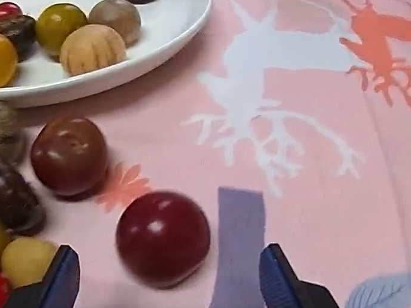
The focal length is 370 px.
Query: Along the viewing direction, how far away is the dark red plum located at (x=163, y=238)? Roughly is fine. Use a full sentence.
Result: From where the picture was taken, the dark red plum located at (x=163, y=238) is about 138 millimetres away.
Query: will need to grip the dark red plum located at (x=163, y=238), how wide is it
Roughly is fine. Use a full sentence.
Result: The true width of the dark red plum located at (x=163, y=238) is 39 millimetres.
